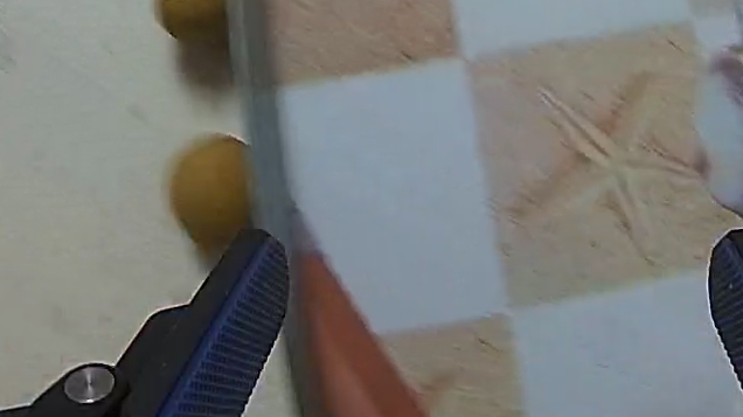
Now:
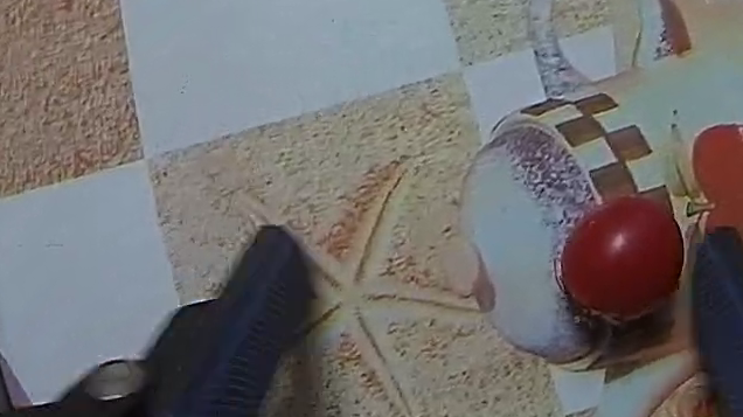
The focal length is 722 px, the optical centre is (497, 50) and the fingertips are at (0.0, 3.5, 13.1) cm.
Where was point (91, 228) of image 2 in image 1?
[412, 105]
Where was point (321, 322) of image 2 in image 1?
[593, 180]
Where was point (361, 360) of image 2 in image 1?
[618, 207]
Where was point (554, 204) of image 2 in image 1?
out of view
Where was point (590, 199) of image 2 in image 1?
out of view
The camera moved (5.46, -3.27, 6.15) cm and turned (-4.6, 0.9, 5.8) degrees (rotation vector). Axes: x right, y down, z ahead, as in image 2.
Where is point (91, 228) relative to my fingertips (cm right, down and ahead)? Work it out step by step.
In image 1: (412, 105)
Lens distortion: too large to triangulate
Estimated depth: about 12.2 cm
Right of the camera: about -7.9 cm
Down from the camera: about 3.5 cm
Offset = (right, down, depth) - fingertips = (-7.9, 3.5, 12.2) - (0.0, 3.5, 13.1) = (-7.9, 0.0, -0.9) cm
Would closing now pinch that exact spot? no
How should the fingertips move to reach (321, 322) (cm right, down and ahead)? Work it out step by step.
In image 1: (593, 180)
Lens distortion: noticeable, but triangulation still works here
Without the rotation = (593, 180) rotated by (4.6, -0.9, -5.8) degrees = (590, 111)
Disparity in x = 590 - 321 = 269 px
Pixels from centre = 590 - 497 = 93 px
Depth = (focal length * move right - pixels from centre * move ahead) / disparity = (722 * 5.46 - 93 * 6.15) / 269 = (3942.12 - 571.95) / 269 = 3370.17 / 269 = 12.5 cm
Right of the camera: about -3.3 cm
Down from the camera: about 5.1 cm
Offset = (right, down, depth) - fingertips = (-3.3, 5.1, 12.5) - (0.0, 3.5, 13.1) = (-3.3, 1.6, -0.6) cm
Would closing now pinch that exact spot? maybe
